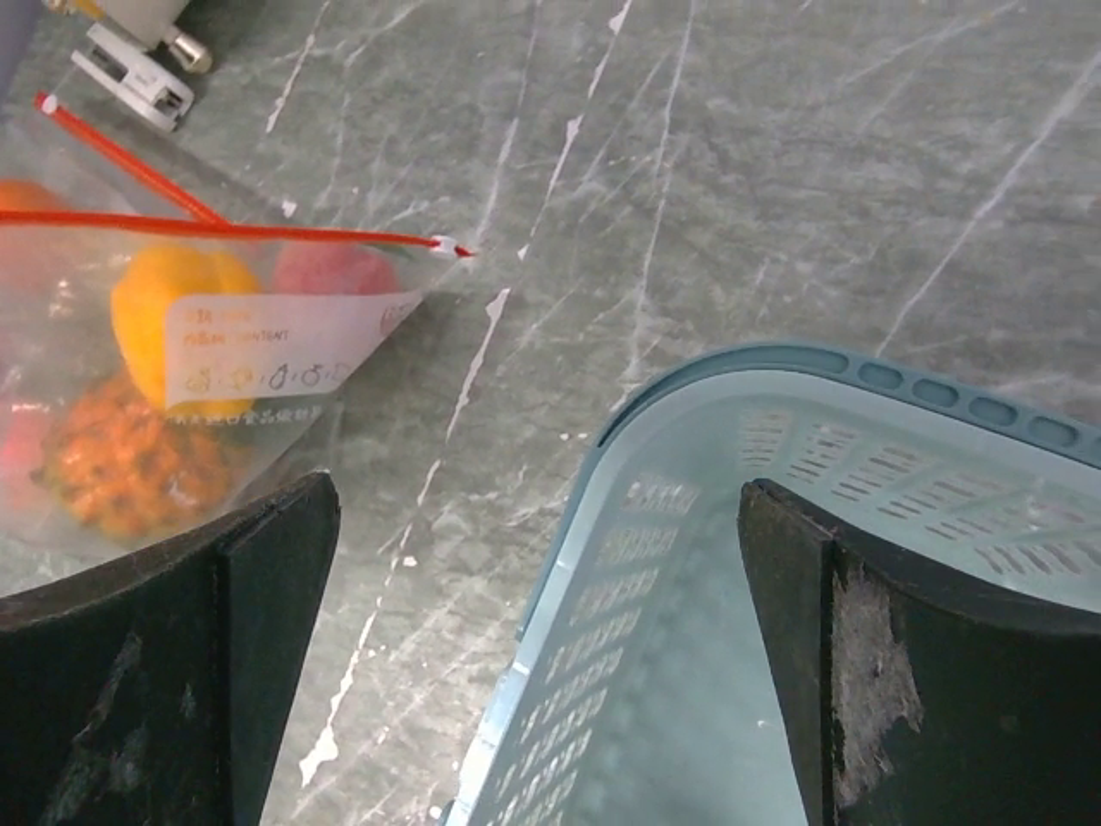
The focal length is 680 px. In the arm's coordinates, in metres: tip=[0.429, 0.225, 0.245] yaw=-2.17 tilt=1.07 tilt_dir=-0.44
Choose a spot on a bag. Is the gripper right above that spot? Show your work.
Bag: at (260, 336)
Going straight down, the gripper lands at: (611, 495)
Error right in the picture ≈ -0.190 m
Error up in the picture ≈ 0.081 m
Picture right, in the arm's axes = (cos(yaw), sin(yaw)) = (cos(-2.17), sin(-2.17)) = (-0.564, -0.826)
Picture up, in the arm's axes = (-sin(yaw), cos(yaw)) = (0.826, -0.564)
Move = error right × picture right + error up × picture up = -0.190 × (-0.564, -0.826) + 0.081 × (0.826, -0.564) = (0.174, 0.111) m
New position = tip + move = (0.429, 0.225) + (0.174, 0.111) = (0.603, 0.336) m
Length of the move = √(0.174² + 0.111²) = 0.206 m
Lined up (within 0.02 m)? 0.206 ≥ 0.02, so no
